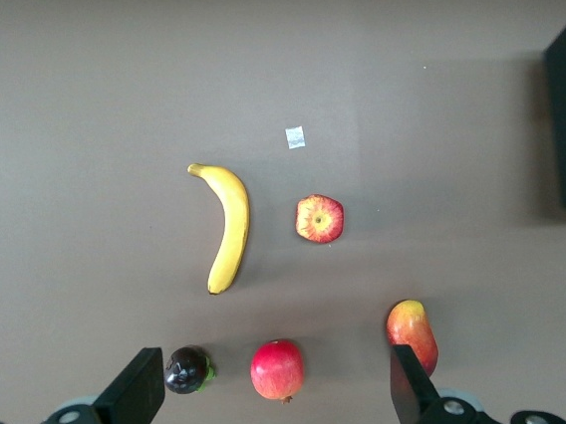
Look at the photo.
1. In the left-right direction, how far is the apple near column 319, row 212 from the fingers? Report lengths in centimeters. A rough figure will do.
The lateral shift required before the jaws line up with the apple near column 319, row 212 is 3 centimeters right.
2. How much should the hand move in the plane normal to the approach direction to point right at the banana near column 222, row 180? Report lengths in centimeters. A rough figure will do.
The in-plane displacement from the gripper axis to the banana near column 222, row 180 amounts to 10 centimeters left and 7 centimeters up.
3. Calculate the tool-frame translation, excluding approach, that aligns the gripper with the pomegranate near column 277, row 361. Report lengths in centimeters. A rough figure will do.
To line the gripper up with the pomegranate near column 277, row 361 in its own frame, it should move 3 centimeters left and 18 centimeters down.
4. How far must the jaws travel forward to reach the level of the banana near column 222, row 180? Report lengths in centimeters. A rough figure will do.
To be level with the banana near column 222, row 180, the gripper must still advance 38 centimeters.
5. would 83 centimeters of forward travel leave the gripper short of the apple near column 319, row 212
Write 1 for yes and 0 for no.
0
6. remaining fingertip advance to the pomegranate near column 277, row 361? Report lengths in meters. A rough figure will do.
Measured along the approach axis, the fingertips are short of the pomegranate near column 277, row 361 by 0.35 meters.
